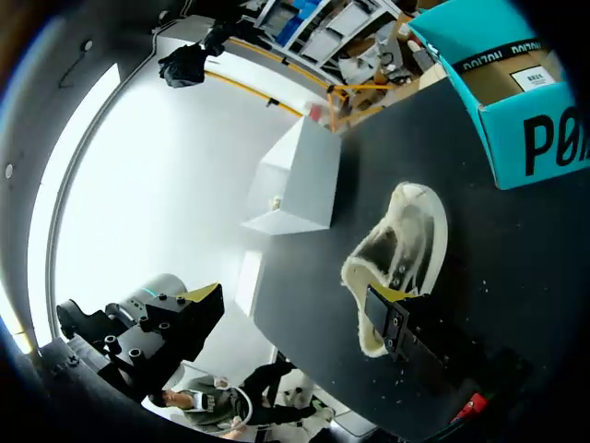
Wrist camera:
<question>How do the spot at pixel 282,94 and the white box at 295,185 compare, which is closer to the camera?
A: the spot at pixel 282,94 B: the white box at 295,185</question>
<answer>B: the white box at 295,185</answer>
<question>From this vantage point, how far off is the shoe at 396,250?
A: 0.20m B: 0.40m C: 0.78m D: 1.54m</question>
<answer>A: 0.20m</answer>
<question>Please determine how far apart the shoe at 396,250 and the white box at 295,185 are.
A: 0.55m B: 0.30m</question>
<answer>B: 0.30m</answer>
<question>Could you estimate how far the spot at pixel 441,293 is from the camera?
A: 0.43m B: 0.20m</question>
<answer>B: 0.20m</answer>
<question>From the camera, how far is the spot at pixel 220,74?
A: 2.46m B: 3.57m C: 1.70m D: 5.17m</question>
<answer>C: 1.70m</answer>
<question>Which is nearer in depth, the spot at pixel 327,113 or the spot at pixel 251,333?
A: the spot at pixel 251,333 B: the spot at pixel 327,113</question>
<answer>A: the spot at pixel 251,333</answer>
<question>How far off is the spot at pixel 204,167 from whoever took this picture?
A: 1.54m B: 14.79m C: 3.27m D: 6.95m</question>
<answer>A: 1.54m</answer>
